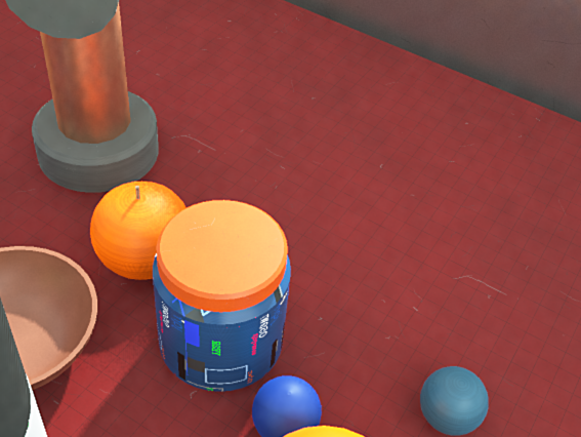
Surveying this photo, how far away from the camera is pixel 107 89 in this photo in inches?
20.98

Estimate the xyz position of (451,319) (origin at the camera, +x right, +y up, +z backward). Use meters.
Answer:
(0.109, -0.068, -0.521)

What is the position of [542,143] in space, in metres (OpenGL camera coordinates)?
(0.215, 0.064, -0.654)

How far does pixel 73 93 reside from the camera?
0.529 meters

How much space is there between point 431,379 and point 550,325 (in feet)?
0.395

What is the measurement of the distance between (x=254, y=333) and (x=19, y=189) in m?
0.246

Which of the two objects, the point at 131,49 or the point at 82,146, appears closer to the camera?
the point at 82,146

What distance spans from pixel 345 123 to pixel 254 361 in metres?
0.268

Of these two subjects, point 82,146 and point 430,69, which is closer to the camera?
point 82,146

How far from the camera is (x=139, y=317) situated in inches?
19.85

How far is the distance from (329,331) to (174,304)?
12.8 cm

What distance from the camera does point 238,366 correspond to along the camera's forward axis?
448 millimetres

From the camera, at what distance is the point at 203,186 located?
0.590 meters

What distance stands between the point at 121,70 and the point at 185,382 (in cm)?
22.1

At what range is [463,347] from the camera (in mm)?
506

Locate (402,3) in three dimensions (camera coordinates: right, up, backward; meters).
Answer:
(0.104, 0.200, -0.719)

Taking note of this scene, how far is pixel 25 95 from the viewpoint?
64.6 cm

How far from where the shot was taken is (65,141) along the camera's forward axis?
561mm

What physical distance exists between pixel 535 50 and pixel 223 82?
275mm

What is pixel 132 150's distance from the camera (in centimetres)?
56.3
